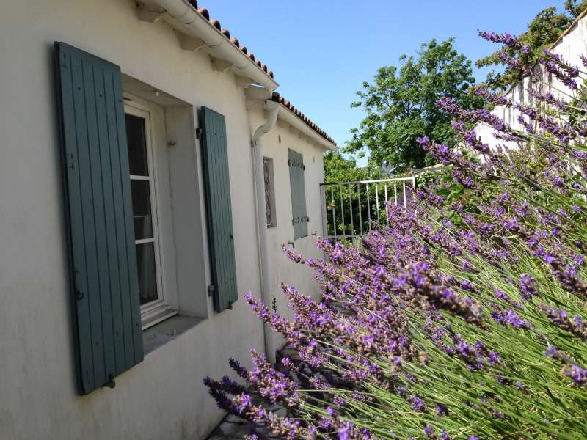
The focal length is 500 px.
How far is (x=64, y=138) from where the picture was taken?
2252 mm

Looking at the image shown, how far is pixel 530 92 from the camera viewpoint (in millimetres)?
2377

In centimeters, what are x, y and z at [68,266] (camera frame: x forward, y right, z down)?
(228, -102, 21)

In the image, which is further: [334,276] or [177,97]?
[177,97]

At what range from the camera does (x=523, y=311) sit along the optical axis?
158 centimetres

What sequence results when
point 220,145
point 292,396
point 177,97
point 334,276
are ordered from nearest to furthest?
point 292,396 < point 334,276 < point 177,97 < point 220,145

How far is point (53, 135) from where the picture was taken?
2244 millimetres

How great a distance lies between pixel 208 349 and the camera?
12.5ft

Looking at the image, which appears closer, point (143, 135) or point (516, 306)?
point (516, 306)

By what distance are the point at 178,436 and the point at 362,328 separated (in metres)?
1.80

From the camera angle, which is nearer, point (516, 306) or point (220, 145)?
point (516, 306)

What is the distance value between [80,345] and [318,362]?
107cm

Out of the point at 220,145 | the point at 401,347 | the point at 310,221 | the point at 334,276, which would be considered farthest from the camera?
the point at 310,221

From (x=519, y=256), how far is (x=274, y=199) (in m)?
3.64

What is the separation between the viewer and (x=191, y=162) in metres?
3.77

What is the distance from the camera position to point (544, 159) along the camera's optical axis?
4496 mm

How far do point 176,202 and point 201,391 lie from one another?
4.59 feet

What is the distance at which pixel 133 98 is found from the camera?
342cm

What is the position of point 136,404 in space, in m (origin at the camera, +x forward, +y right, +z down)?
(2.77, -0.86, 1.02)

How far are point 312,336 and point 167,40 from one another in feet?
8.32

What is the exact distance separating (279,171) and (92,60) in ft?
13.1

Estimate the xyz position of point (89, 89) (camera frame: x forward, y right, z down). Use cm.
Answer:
(249, -101, -64)

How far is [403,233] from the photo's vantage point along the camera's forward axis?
10.4ft
